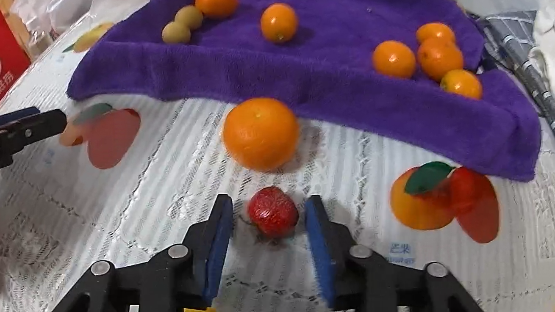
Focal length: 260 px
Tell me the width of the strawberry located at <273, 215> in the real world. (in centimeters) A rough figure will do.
Looks like 2 cm.
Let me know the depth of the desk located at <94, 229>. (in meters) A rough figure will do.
The desk located at <94, 229> sits about 0.12 m away.
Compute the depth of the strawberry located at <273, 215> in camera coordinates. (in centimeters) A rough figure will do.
Looks like 11 cm.
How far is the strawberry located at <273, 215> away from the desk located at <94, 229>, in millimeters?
It's about 104 mm.
